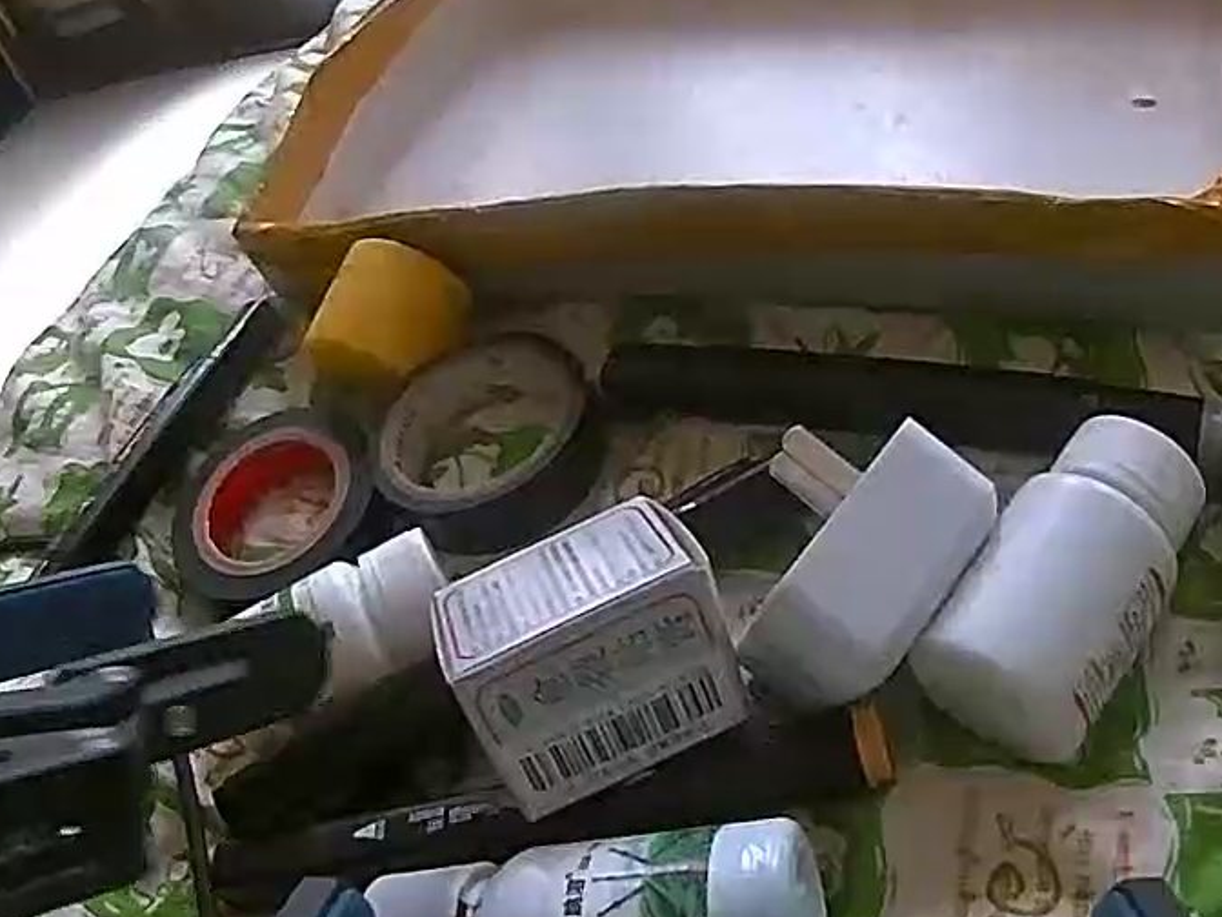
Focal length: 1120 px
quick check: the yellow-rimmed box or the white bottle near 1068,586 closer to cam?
the white bottle

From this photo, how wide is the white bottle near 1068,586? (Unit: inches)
~1.3 in

